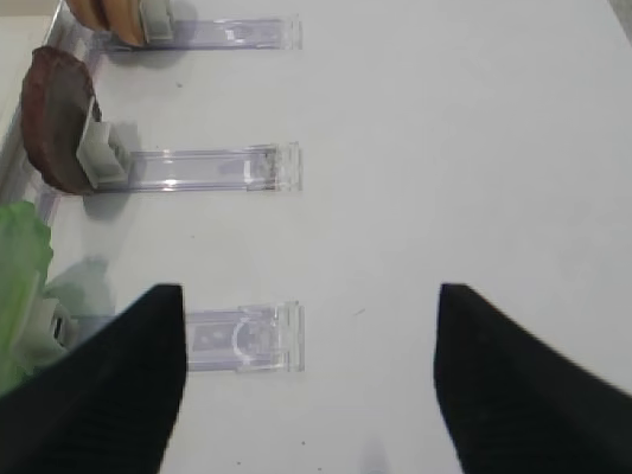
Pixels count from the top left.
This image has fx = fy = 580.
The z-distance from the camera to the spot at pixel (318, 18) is 47.1 centimetres.
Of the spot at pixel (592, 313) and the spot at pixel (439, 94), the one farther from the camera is the spot at pixel (439, 94).
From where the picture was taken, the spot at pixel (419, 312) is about 32.5 centimetres away.
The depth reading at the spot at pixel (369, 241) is 35.1 centimetres.
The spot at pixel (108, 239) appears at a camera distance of 34.5 centimetres.
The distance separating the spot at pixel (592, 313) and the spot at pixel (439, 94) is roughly 18.8 centimetres.
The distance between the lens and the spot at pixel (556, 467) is 7.3 centimetres.
